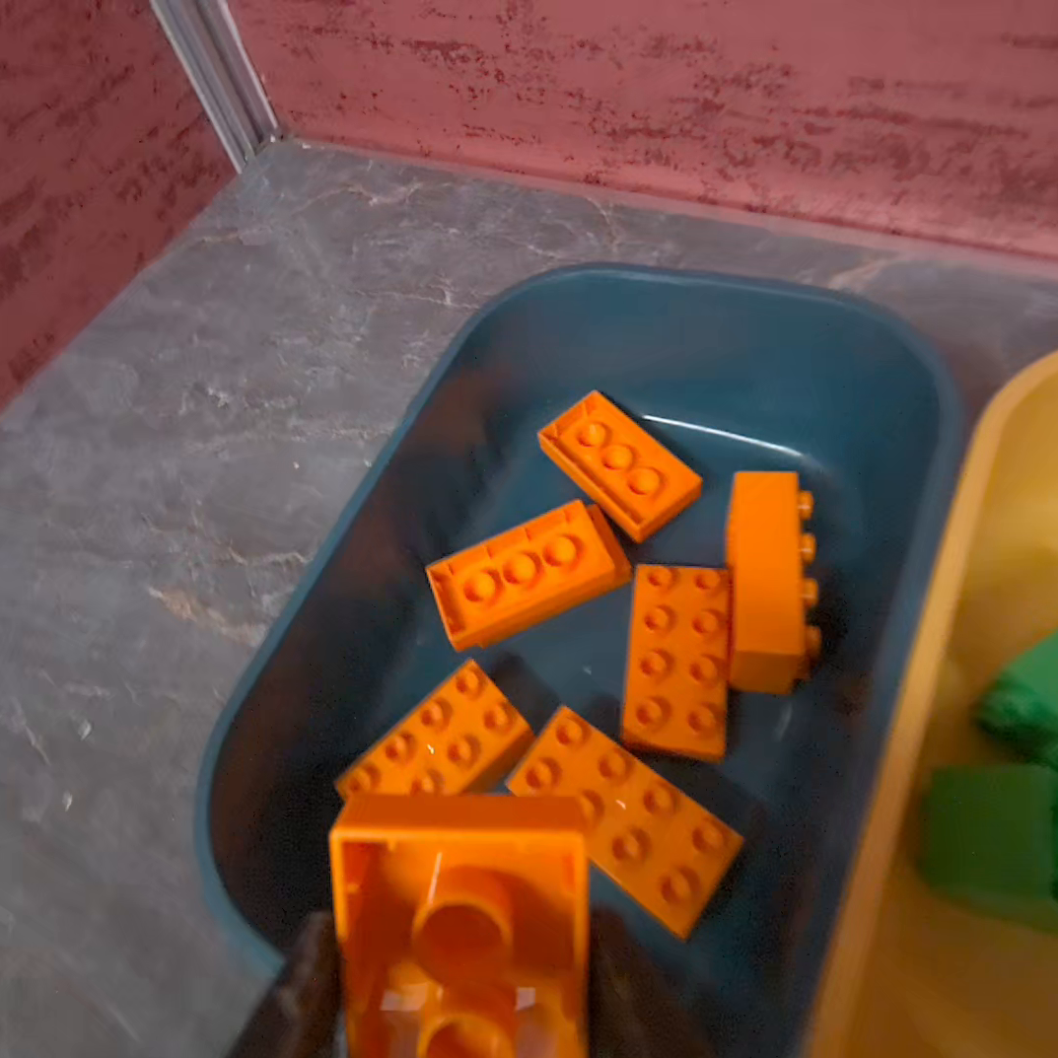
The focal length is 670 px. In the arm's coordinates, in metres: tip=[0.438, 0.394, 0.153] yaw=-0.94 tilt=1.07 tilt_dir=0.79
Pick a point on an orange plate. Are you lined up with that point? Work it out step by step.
Orange plate: at (460, 851)
Spot straight below the gripper: (445, 954)
Error right in the image ≈ 0.008 m
Error up in the image ≈ 0.008 m
Image right, in the arm's axes = (cos(yaw), sin(yaw)) = (cos(-0.94), sin(-0.94)) = (0.590, -0.808)
Image up, in the arm's axes = (-sin(yaw), cos(yaw)) = (0.808, 0.590)
Move = error right × image right + error up × image up = 0.008 × (0.590, -0.808) + 0.008 × (0.808, 0.590) = (0.011, -0.002) m
New position = tip + move = (0.438, 0.394) + (0.011, -0.002) = (0.449, 0.392) m
Distance to move = √(0.011² + (-0.002)²) = 0.011 m
Lined up (within 0.02 m)? 0.011 < 0.02, so yes
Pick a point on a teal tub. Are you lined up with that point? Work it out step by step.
Teal tub: at (697, 348)
Spot straight below the gripper: (445, 954)
Error right in the image ≈ 0.076 m
Error up in the image ≈ 0.196 m
Image right, in the arm's axes = (cos(yaw), sin(yaw)) = (cos(-0.94), sin(-0.94)) = (0.590, -0.808)
Image up, in the arm's axes = (-sin(yaw), cos(yaw)) = (0.808, 0.590)
Move = error right × image right + error up × image up = 0.076 × (0.590, -0.808) + 0.196 × (0.808, 0.590) = (0.203, 0.054) m
New position = tip + move = (0.438, 0.394) + (0.203, 0.054) = (0.641, 0.448) m
Distance to move = √(0.203² + 0.054²) = 0.210 m
Lined up (within 0.02 m)? 0.210 ≥ 0.02, so no
